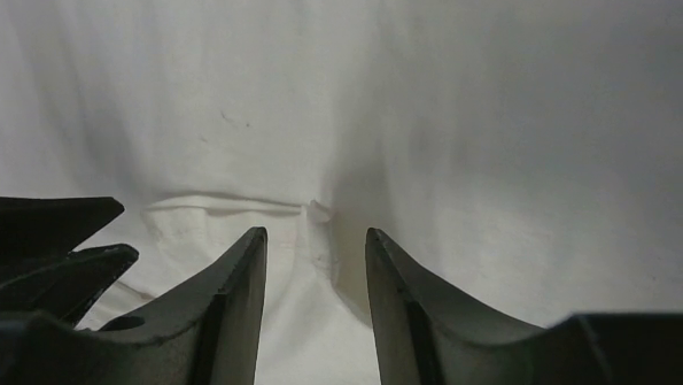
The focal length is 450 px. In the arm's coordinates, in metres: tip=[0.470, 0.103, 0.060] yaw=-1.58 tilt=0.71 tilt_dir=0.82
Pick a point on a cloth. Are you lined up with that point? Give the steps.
Cloth: pixel (447, 75)
Where the gripper would land, going straight down: (376, 186)
Gap right in the picture ~ 0.026 m
Gap up in the picture ~ 0.048 m
Picture right, in the arm's axes = (cos(yaw), sin(yaw)) = (cos(-1.58), sin(-1.58)) = (-0.009, -1.000)
Picture up, in the arm's axes = (-sin(yaw), cos(yaw)) = (1.000, -0.009)
Move = gap right * picture right + gap up * picture up = 0.026 * (-0.009, -1.000) + 0.048 * (1.000, -0.009) = (0.048, -0.026) m
Target = tip + move = (0.470, 0.103) + (0.048, -0.026) = (0.518, 0.077) m
Distance to move = sqrt(0.048**2 + (-0.026)**2) = 0.055 m
Lined up (within 0.02 m)? 0.055 >= 0.02, so no
